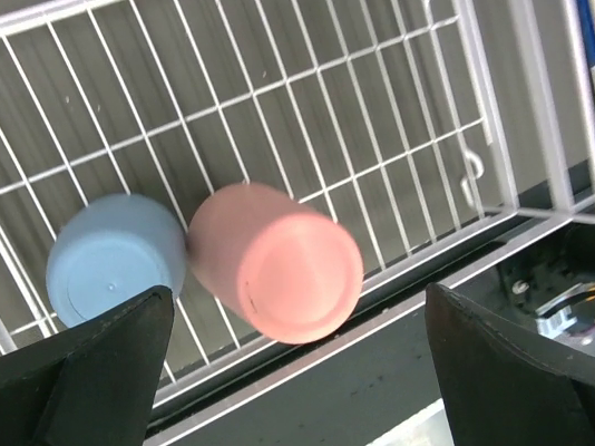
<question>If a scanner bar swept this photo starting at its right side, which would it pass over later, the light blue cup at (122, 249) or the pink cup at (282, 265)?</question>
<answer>The light blue cup.</answer>
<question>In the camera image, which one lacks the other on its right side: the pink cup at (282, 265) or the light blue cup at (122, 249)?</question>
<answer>The pink cup.</answer>
